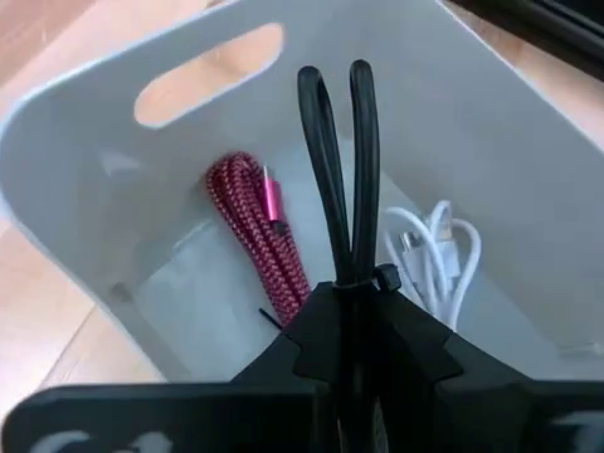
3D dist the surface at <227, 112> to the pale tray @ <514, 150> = 98 millimeters
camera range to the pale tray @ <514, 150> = 130 millimeters
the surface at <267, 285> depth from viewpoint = 152 millimeters
